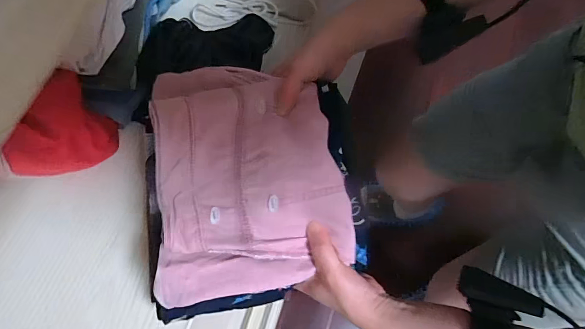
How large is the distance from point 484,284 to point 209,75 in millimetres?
378

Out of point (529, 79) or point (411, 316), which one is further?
point (529, 79)

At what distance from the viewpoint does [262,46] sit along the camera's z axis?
547mm

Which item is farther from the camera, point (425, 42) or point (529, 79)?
point (529, 79)

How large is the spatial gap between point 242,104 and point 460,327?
0.328m

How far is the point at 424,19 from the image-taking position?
1.251 ft

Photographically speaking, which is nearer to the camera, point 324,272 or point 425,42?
point 324,272

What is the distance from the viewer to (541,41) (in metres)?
0.483

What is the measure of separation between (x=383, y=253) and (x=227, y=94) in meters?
0.846

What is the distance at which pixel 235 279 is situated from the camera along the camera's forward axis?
0.339 meters

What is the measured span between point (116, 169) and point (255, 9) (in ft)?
1.160

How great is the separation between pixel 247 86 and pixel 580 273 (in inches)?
18.65

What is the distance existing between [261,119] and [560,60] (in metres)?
0.429

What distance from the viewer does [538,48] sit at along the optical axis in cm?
48.8

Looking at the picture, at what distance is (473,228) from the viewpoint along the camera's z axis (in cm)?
101.8

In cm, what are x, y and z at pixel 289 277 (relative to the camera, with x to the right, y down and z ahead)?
(-0.3, 11.7, 35.0)

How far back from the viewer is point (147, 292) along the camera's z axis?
0.450 metres

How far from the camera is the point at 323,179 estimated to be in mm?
360

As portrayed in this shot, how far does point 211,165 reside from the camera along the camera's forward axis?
14.80 inches

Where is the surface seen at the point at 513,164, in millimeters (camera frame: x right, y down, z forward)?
(345, 0, 530)

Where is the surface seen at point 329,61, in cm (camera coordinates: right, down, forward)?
(4.5, -12.7, 42.0)

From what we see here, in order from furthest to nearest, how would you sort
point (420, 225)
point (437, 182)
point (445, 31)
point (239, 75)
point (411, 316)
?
1. point (420, 225)
2. point (437, 182)
3. point (239, 75)
4. point (445, 31)
5. point (411, 316)

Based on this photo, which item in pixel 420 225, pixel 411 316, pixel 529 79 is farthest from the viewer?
pixel 420 225
